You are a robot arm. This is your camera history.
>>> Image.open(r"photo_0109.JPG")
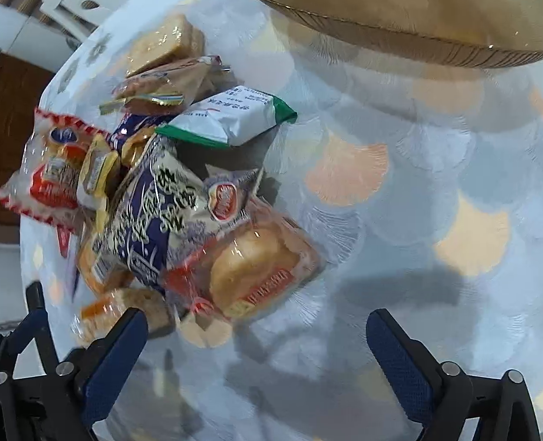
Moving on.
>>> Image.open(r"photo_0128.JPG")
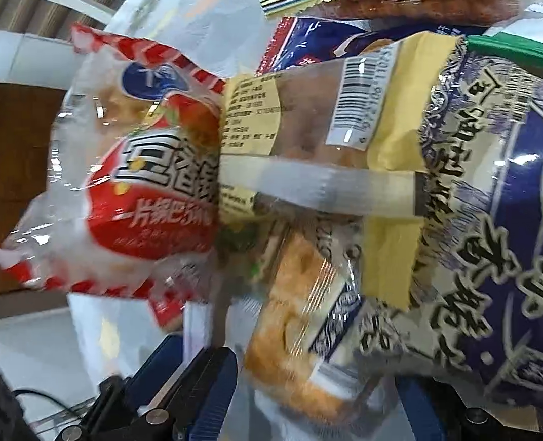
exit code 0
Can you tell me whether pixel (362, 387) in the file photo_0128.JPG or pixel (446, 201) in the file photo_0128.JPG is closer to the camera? Pixel (446, 201) in the file photo_0128.JPG
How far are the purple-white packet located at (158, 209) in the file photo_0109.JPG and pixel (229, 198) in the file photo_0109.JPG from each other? 0.043m
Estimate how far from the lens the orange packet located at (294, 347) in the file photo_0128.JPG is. 0.101m
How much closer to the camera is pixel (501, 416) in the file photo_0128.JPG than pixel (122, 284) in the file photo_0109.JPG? 0.135m
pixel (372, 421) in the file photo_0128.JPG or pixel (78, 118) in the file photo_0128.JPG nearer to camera Pixel (78, 118) in the file photo_0128.JPG
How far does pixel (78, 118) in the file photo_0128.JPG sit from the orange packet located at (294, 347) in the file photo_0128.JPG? 0.110m
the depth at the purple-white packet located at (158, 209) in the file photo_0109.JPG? 0.148m
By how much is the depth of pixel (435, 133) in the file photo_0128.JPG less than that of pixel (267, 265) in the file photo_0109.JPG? 0.070m
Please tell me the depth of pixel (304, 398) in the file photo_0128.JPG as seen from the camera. 0.101m
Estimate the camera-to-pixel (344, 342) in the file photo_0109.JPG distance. 0.143m
